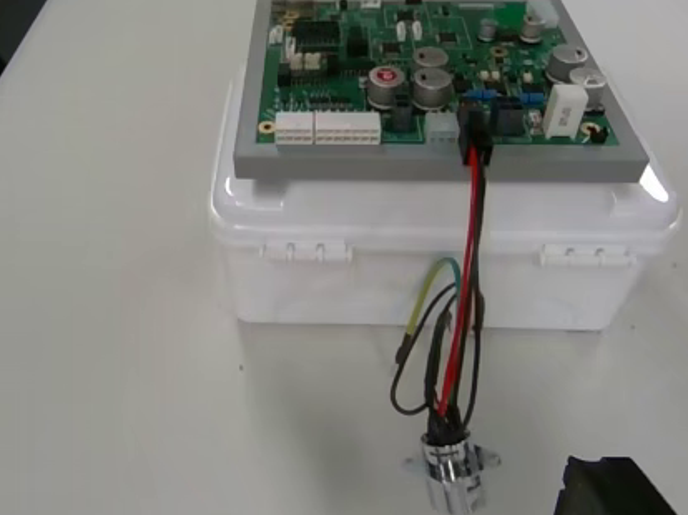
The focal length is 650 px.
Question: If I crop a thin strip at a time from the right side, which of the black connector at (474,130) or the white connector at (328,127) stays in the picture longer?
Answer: the white connector

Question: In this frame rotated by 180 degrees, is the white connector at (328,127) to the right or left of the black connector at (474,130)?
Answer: right

